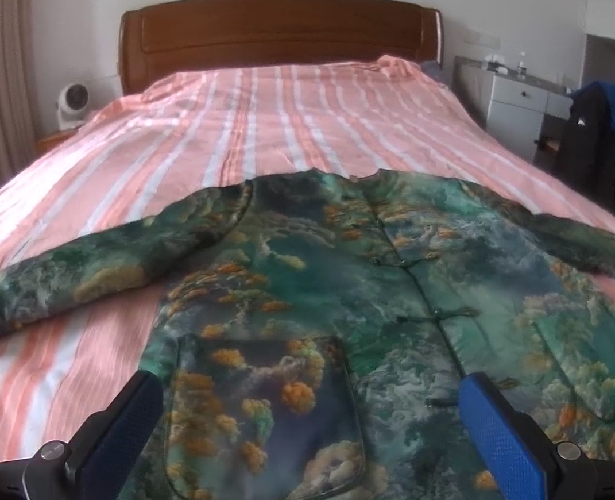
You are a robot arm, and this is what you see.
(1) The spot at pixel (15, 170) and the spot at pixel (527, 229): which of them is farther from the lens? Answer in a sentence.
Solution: It's the spot at pixel (15, 170).
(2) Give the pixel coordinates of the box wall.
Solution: I can't see the box wall here.
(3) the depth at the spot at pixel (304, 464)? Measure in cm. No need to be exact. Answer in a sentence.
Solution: It's roughly 20 cm from the lens.
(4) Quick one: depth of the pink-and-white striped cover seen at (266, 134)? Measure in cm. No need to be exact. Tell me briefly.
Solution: 96 cm or so.
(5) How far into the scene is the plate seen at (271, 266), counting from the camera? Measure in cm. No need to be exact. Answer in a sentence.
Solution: This image doesn't seem to have a plate in it.
